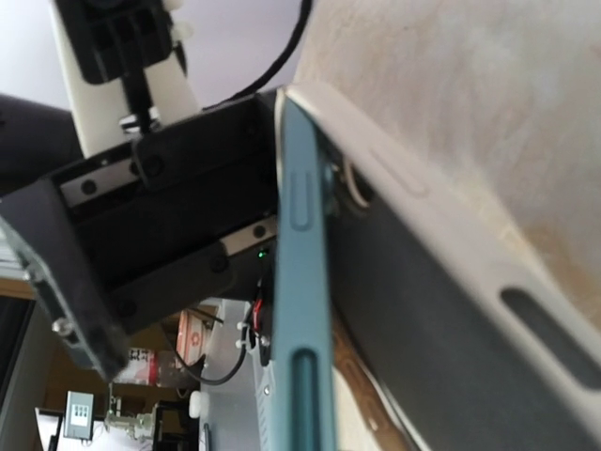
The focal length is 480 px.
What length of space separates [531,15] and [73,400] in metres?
3.818

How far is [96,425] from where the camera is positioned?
3.256 meters

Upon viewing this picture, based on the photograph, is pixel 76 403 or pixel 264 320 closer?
pixel 264 320

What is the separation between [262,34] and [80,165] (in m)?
0.452

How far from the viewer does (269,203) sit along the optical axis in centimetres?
19.2

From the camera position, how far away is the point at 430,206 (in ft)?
0.248

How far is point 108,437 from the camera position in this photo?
3.180m

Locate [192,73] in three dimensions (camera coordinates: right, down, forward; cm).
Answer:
(-13.1, -19.2, 58.3)

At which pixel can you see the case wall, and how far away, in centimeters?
[422, 216], 7.3 centimeters

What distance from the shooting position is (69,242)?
122 millimetres

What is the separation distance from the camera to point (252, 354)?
20.78 inches

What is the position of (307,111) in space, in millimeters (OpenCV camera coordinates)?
(3, -26, 108)

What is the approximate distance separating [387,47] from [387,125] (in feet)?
0.190

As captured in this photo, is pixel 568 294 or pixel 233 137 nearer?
pixel 568 294

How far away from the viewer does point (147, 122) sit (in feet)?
0.637

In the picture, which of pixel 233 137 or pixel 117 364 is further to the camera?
pixel 233 137

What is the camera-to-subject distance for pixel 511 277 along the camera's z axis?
6.3cm

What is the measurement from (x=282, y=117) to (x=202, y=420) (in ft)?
2.761
